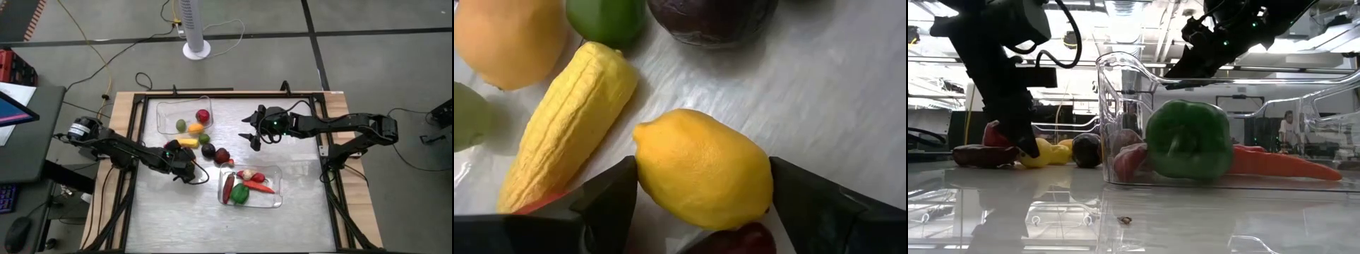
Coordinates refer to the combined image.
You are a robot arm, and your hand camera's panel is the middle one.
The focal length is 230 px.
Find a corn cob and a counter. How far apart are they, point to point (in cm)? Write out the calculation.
Corn cob: at (567, 123), depth ≈ 12.0 cm
Counter: at (836, 83), depth ≈ 12.9 cm
Offset in the image plane ≈ 15.0 cm
Depth offset = 12.9 − 12.0 = 0.9 cm
Distance = √(offset in the image plane² + depth offset²) = √(15.0² + 0.9²) = 15.0 cm
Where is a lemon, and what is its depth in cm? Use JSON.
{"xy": [702, 168], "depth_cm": 8.9}
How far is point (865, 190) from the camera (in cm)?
11.9
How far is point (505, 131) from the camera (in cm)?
16.7
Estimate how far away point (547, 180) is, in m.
0.125
